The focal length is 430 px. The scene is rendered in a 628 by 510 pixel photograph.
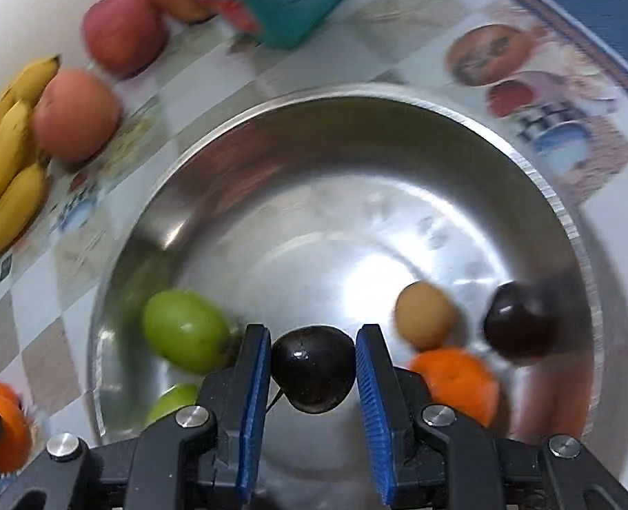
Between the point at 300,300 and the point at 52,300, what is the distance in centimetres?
20.1

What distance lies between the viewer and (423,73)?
0.682ft

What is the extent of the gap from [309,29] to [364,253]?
159 millimetres

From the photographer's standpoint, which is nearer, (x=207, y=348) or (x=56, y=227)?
(x=207, y=348)

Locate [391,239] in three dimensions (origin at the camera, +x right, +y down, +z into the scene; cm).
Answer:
(3.5, -0.7, 18.9)

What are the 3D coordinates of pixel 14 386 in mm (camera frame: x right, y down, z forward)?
(-239, 111, 266)

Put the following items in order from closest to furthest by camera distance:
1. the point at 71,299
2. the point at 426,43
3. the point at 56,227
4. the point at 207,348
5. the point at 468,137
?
the point at 468,137
the point at 207,348
the point at 426,43
the point at 71,299
the point at 56,227

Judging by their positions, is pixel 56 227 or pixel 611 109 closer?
pixel 611 109

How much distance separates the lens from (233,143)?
0.675 feet

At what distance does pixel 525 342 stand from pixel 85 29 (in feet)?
1.244

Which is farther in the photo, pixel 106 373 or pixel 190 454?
pixel 106 373

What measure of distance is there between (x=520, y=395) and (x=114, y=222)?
0.848 ft

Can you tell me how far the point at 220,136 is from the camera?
204 mm

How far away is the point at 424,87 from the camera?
20.5cm

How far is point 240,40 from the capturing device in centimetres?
27.7

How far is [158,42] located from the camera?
0.306 m

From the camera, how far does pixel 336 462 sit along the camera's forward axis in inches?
6.61

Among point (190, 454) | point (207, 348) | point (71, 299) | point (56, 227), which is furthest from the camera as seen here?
point (56, 227)

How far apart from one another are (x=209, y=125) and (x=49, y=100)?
0.140 m

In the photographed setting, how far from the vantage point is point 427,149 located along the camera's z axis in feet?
0.579

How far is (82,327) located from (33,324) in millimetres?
67

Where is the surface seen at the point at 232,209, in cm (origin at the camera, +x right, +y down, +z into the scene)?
(-4.3, -2.4, 22.1)

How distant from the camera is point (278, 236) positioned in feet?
0.694
